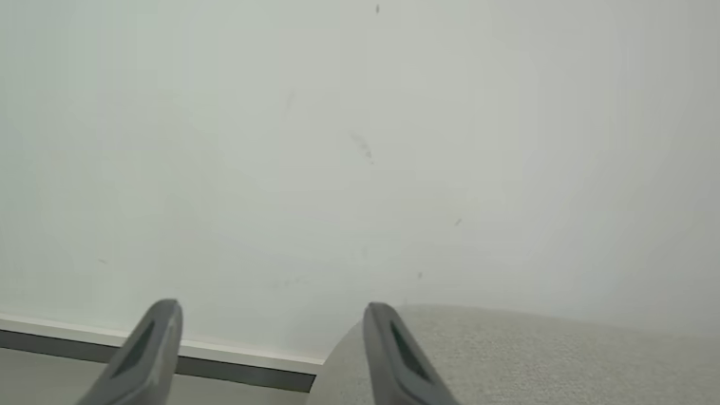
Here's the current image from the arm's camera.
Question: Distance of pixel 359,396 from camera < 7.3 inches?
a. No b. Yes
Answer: a.

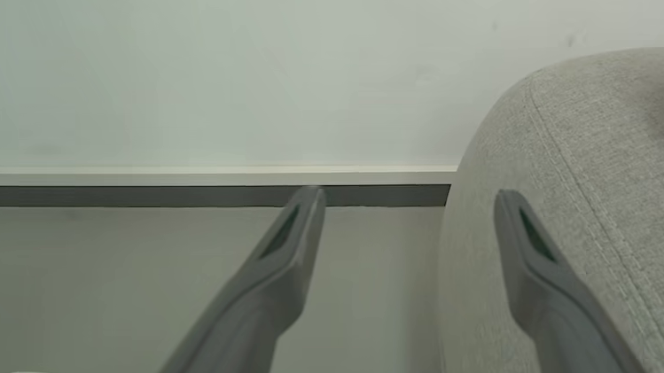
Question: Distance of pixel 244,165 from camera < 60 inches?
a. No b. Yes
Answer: b.

